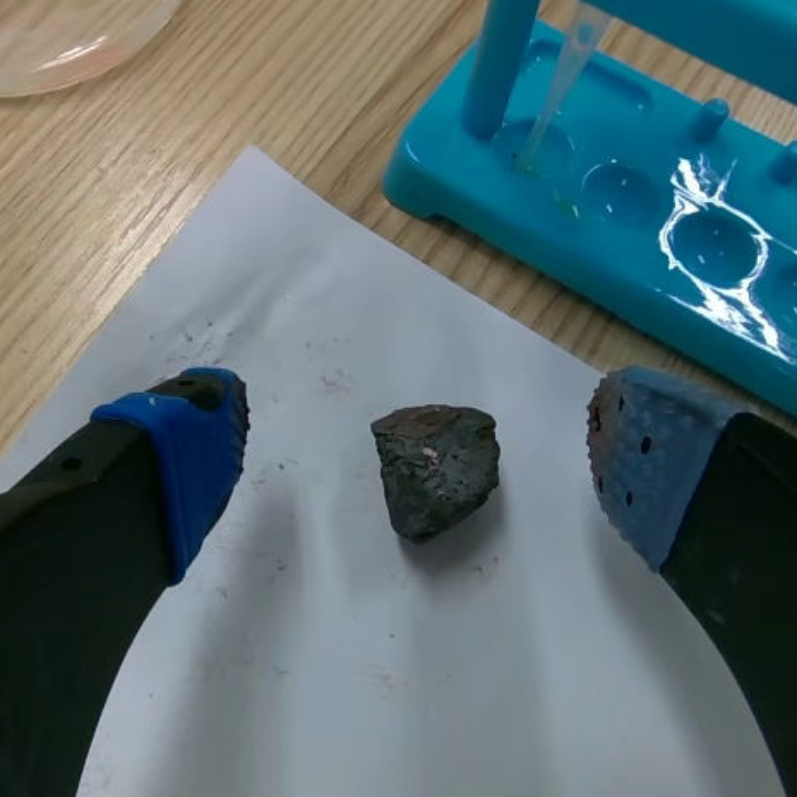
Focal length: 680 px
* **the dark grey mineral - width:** 2.1 cm
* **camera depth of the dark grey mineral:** 11.8 cm
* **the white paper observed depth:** 12.3 cm
